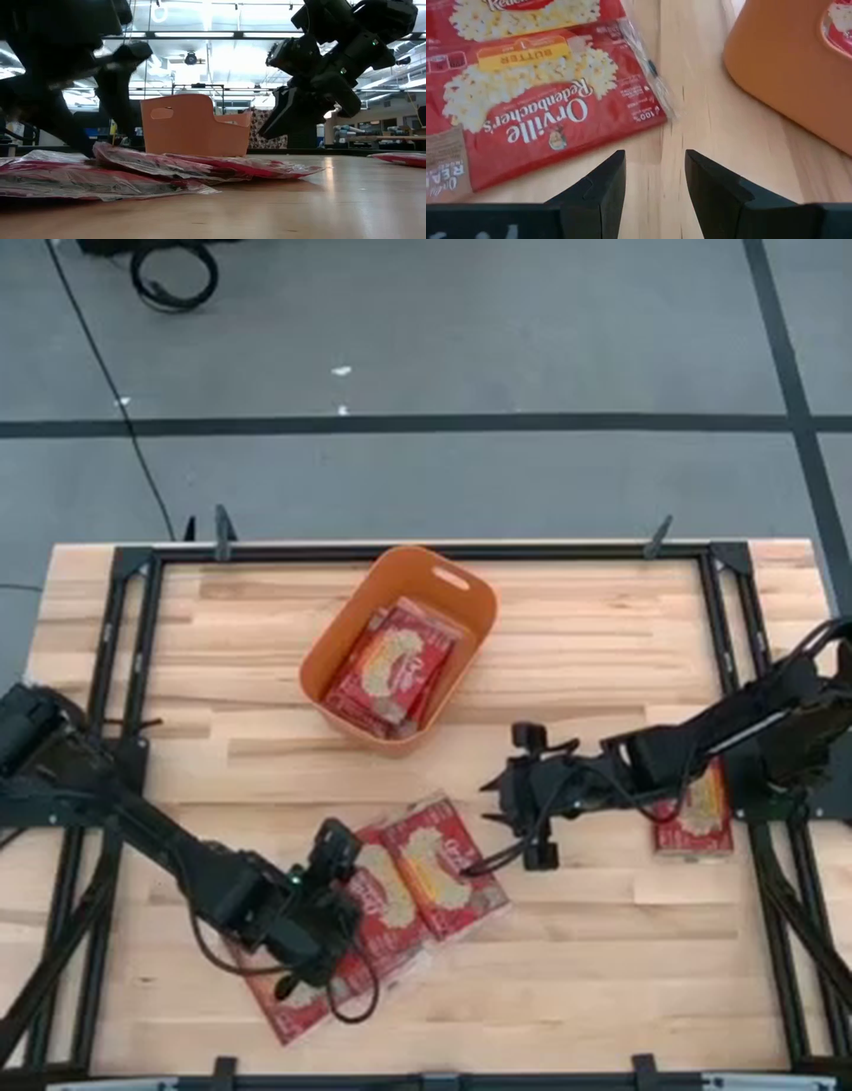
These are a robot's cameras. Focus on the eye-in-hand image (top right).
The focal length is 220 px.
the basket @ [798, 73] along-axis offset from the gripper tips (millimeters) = 53
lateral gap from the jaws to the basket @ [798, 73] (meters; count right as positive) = 0.10
